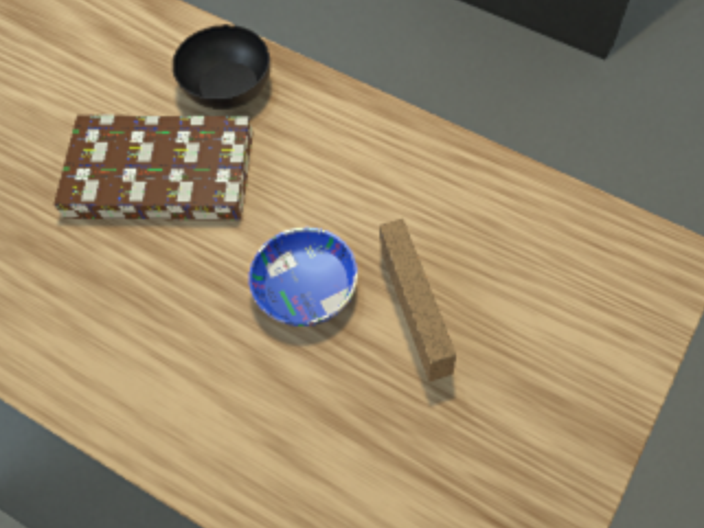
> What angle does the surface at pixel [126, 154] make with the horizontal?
0 deg
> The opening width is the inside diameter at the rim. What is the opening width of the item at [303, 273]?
11.1 centimeters
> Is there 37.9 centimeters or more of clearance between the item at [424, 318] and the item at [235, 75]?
nope
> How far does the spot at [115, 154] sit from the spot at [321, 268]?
28.3 centimeters
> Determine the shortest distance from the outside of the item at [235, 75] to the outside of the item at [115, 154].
1.5 centimeters
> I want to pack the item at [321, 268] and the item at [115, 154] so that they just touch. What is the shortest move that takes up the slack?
6.0 centimeters
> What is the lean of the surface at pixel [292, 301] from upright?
90 deg
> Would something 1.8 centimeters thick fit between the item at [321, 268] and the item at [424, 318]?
yep
